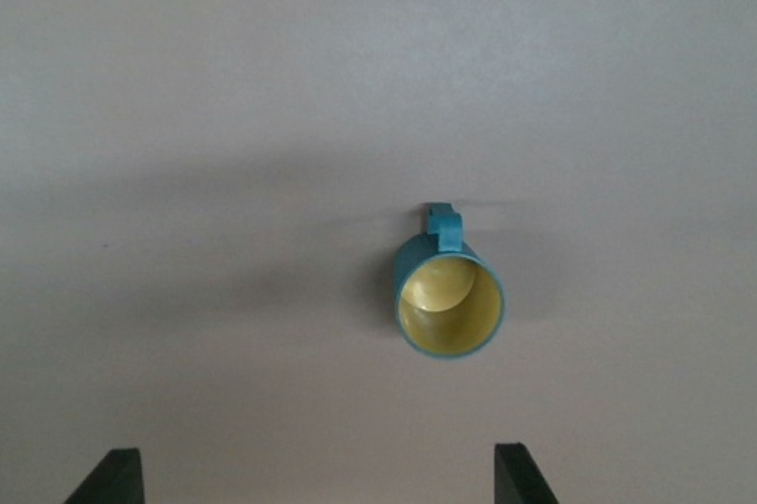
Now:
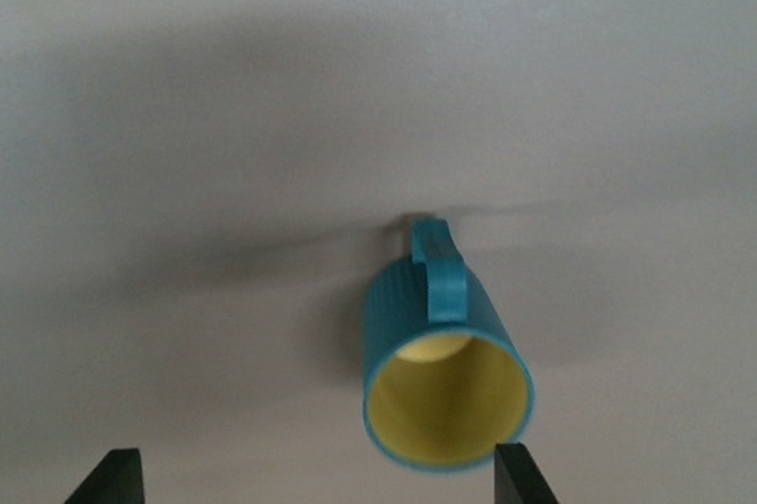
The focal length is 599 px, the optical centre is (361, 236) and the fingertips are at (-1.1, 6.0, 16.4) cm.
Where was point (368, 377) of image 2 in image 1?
[399, 284]
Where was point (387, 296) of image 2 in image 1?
[411, 248]
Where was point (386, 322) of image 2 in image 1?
[410, 257]
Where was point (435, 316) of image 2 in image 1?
[443, 249]
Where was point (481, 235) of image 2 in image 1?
[474, 220]
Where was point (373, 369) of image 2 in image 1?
[403, 279]
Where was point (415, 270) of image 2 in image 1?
[429, 236]
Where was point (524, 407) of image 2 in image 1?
[499, 312]
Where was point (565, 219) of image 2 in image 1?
[532, 211]
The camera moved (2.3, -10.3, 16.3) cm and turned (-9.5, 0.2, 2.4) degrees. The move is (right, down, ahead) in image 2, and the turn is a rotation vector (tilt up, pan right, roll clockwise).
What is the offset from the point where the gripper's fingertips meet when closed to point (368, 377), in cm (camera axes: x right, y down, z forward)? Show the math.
In image 1: (399, 284)
Lens distortion: small
Without the rotation = (399, 284) rotated by (9.5, -0.2, -2.4) degrees = (397, 183)
Parallax in y = 183 − 377 = -194 px
Pixels from centre = 183 − 236 = -53 px
Depth = (focal length × move down − pixels from centre × move ahead) / parallax = (599 × (-10.3) − (-53) × 16.3) / (-194) = (-6169.7 − (-863.9)) / (-194) = -5305.8 / (-194) = 27.3 cm
Right of the camera = (x − centre x) × depth / focal length = (368 − 361) × 27.3 / 599 = 0.3 cm
Down from the camera = (y − centre y) × depth / focal length = (377 − 236) × 27.3 / 599 = 6.4 cm
From the fingertips = (right, down, depth) − fingertips = (0.3, 6.4, 27.3) − (-1.1, 6.0, 16.4) = (1.4, 0.4, 10.9) cm
Between the fingers? no
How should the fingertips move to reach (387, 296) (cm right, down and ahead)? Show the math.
In image 1: (411, 248)
Lens distortion: small
Without the rotation = (411, 248) rotated by (9.5, -0.2, -2.4) degrees = (408, 146)
Parallax in y = 146 − 296 = -150 px
Pixels from centre = 146 − 236 = -90 px
Depth = (focal length × move down − pixels from centre × move ahead) / parallax = (599 × (-10.3) − (-90) × 16.3) / (-150) = (-6169.7 − (-1467)) / (-150) = -4702.7 / (-150) = 31.4 cm
Right of the camera = (x − centre x) × depth / focal length = (387 − 361) × 31.4 / 599 = 1.4 cm
Down from the camera = (y − centre y) × depth / focal length = (296 − 236) × 31.4 / 599 = 3.1 cm
From the fingertips = (right, down, depth) − fingertips = (1.4, 3.1, 31.4) − (-1.1, 6.0, 16.4) = (2.5, -2.9, 15.0) cm
Between the fingers? no
